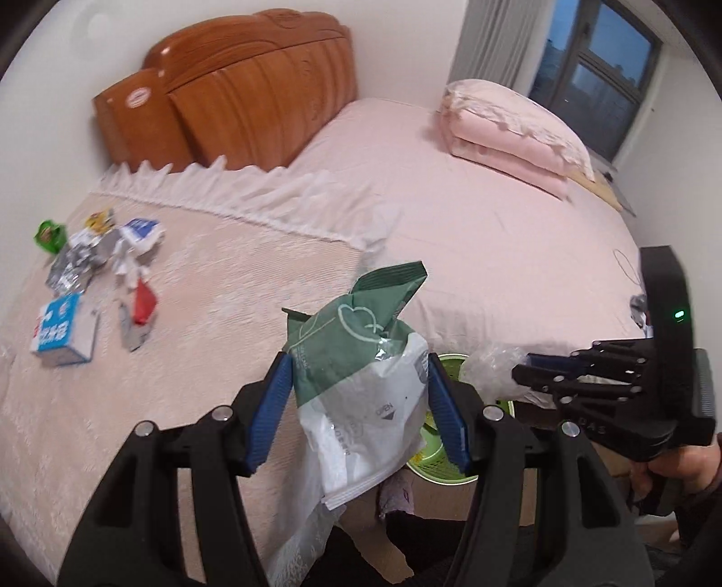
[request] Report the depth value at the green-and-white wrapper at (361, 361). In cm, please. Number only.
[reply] 10.5
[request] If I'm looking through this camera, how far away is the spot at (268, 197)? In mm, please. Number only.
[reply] 305
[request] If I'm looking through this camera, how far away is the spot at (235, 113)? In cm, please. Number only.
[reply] 53.7
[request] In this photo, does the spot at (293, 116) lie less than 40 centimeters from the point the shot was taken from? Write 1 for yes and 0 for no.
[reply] 0
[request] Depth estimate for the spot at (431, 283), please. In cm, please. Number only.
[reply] 66.5
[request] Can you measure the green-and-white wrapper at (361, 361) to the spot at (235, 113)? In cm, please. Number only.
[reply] 71.1
